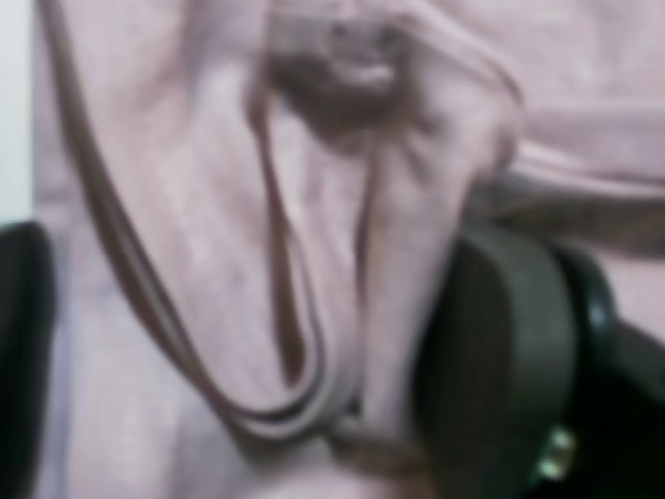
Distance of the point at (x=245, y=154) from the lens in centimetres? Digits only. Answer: 10.9
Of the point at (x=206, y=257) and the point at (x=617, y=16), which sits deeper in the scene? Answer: point at (x=617, y=16)
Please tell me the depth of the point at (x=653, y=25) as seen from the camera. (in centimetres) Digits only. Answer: 12.5
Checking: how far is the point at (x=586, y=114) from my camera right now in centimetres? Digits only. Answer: 11.9
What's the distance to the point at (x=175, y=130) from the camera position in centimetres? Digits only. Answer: 10.6
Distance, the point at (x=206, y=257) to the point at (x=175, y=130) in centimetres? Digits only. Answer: 2.0
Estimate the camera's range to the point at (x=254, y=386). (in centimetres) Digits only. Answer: 10.2
